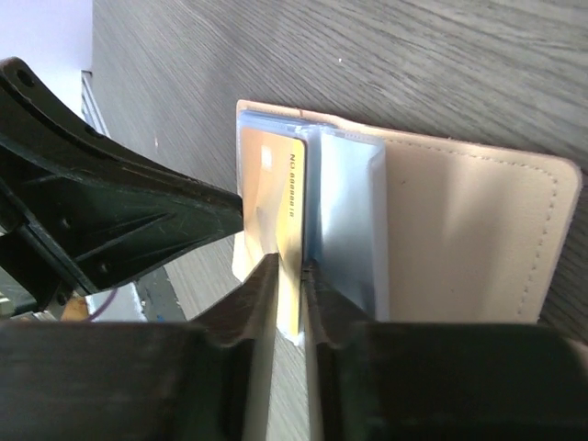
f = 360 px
spatial distance the spot at pixel (551, 81) to the spot at pixel (503, 23) (inches): 0.8
camera depth of the spot at pixel (551, 81) (inches): 3.3
the spot at pixel (122, 184) z distance from camera (inches): 6.0
which nearer the spot at pixel (503, 23) vs the spot at pixel (54, 197): spot at pixel (503, 23)
lens-to-spot at pixel (308, 193) distance (inches): 5.4
the spot at pixel (178, 404) or the spot at pixel (296, 261) in front: spot at pixel (178, 404)
